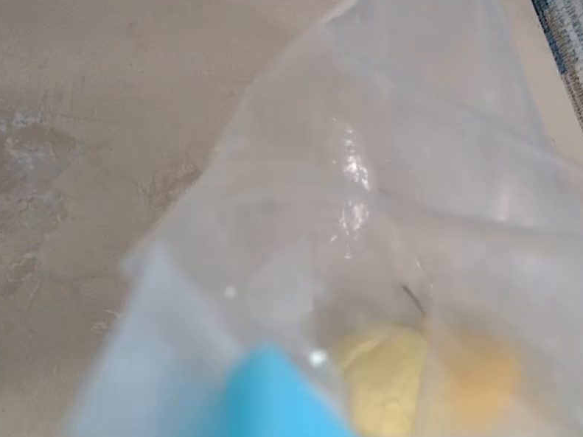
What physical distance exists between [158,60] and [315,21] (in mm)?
116

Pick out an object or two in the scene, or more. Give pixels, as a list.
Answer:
- bag (531, 299)

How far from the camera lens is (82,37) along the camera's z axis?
9.69 inches

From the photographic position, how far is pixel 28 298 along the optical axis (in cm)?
19.8

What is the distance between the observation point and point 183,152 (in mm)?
254

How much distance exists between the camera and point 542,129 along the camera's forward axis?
43.8cm

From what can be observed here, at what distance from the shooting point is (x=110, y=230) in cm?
22.4

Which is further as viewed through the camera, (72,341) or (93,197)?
(93,197)

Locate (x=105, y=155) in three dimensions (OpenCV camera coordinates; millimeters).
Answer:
(-86, -26, 234)

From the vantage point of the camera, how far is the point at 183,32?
276mm

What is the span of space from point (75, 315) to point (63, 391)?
0.096 feet

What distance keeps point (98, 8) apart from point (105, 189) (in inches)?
3.48

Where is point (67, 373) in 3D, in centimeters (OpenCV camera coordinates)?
(-9.1, 5.9, 19.7)

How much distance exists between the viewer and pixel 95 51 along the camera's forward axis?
0.247m

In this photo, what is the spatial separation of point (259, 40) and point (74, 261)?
0.164m

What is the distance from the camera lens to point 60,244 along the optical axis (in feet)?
0.694
